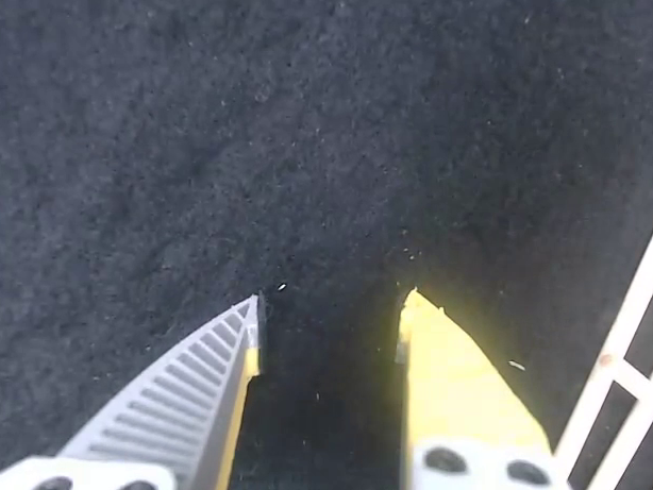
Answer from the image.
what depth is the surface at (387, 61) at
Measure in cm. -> 12.0 centimeters
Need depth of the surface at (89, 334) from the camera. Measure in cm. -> 11.5 centimeters
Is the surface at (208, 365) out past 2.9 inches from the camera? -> yes
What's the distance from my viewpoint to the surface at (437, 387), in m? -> 0.092 meters
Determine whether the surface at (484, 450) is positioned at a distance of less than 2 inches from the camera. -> no
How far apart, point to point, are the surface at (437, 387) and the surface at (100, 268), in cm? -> 8.0 centimeters
